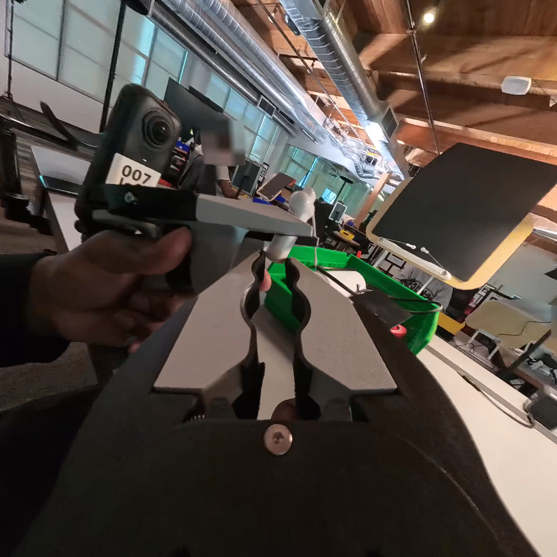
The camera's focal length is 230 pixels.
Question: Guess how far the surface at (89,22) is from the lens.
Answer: 13.1 feet

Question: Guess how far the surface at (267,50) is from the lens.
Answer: 13.8 feet

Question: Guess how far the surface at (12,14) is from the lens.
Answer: 11.1 feet

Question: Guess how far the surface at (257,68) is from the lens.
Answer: 15.3 feet

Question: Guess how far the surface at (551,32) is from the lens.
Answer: 7.6 feet

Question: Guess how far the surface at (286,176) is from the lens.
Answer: 10.7 feet

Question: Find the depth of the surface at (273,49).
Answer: 14.7 feet

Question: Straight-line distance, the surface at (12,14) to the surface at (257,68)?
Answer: 12.0 feet

